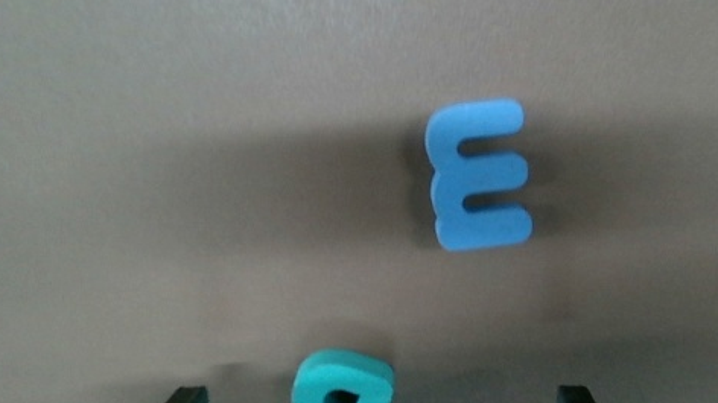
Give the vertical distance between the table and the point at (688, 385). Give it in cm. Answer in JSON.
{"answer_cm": 0.0}
